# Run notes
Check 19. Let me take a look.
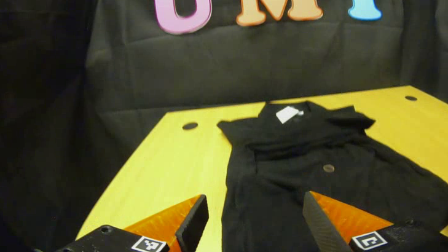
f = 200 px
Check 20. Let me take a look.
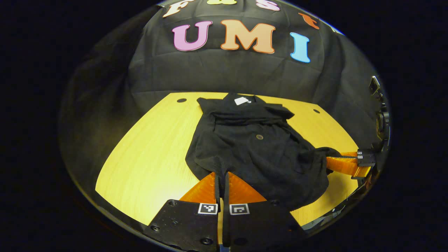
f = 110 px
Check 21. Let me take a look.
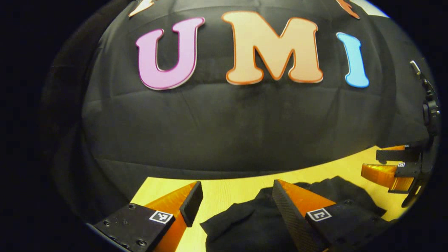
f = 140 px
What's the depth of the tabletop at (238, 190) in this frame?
0.335m
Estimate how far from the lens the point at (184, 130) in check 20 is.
0.329m
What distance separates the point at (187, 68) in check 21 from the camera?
0.376m
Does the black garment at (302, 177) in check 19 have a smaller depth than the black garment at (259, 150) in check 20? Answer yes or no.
No
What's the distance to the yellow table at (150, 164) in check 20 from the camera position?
0.213m
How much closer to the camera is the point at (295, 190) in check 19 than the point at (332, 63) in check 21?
0.046m
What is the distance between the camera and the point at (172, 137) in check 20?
0.298m
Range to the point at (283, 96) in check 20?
0.690m
